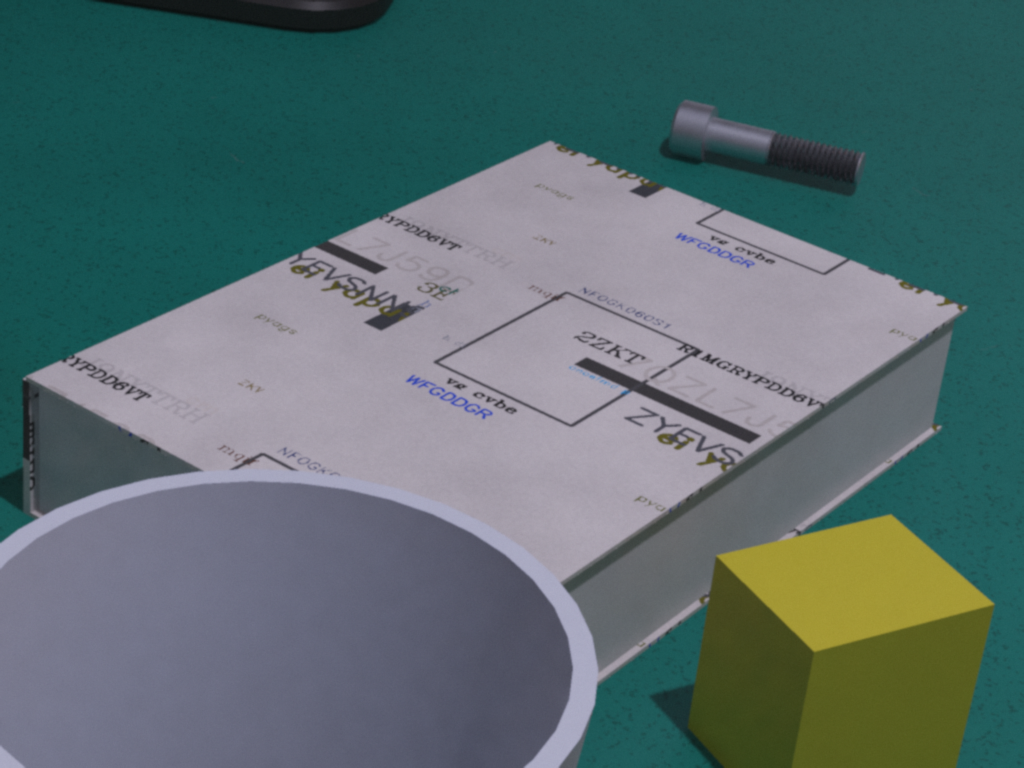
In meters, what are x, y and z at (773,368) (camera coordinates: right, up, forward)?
(0.055, 0.003, 0.494)

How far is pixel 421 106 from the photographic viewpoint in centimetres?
67.8

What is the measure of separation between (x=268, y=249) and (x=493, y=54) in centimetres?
15.4

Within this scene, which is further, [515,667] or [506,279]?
[506,279]

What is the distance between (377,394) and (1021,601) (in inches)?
5.47

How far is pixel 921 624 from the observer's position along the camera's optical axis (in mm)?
406

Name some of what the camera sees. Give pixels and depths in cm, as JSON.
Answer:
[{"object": "block", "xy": [838, 653], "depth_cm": 39.9}, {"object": "bolt", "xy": [758, 145], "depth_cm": 65.2}]

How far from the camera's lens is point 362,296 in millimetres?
504

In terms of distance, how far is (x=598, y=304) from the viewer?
51.1cm

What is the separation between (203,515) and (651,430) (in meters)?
0.17

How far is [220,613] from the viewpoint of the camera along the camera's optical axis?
1.037 ft

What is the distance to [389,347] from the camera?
48.6cm

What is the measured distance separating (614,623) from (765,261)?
0.406 ft

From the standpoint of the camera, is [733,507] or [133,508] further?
[733,507]

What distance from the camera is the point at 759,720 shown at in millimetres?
415

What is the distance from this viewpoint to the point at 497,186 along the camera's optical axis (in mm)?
559

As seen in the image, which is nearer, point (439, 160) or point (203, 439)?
point (203, 439)

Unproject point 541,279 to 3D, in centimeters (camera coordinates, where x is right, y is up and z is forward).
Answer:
(0.6, 2.3, 51.9)
